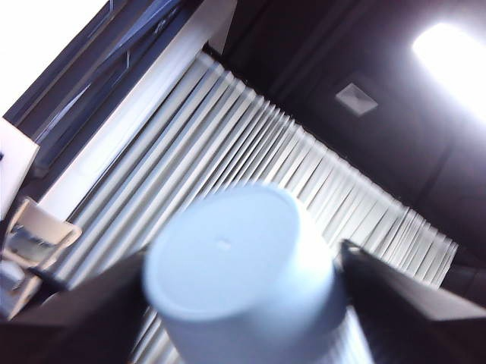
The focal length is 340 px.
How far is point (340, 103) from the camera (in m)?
2.738
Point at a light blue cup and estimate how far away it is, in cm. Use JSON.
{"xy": [244, 286], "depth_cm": 9.3}
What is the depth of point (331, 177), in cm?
303.6
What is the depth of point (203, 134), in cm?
280.7
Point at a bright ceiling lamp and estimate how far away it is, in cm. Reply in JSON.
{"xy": [454, 57], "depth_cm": 150.3}
